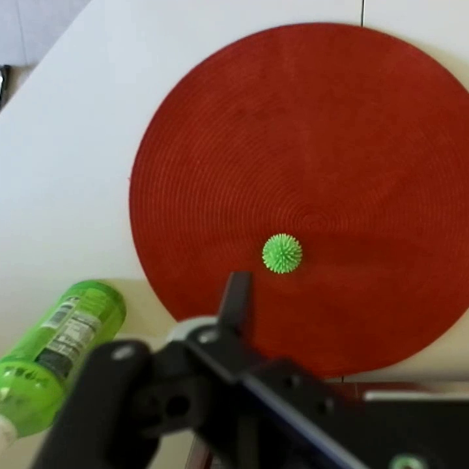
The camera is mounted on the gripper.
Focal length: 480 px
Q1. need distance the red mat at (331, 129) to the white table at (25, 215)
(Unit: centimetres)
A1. 32.4 centimetres

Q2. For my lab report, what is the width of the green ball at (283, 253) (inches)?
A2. 1.5 inches

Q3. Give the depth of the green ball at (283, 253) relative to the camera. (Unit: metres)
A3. 0.454 metres

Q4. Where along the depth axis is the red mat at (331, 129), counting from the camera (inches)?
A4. 17.7 inches

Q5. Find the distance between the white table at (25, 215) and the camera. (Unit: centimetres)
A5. 49.1 centimetres

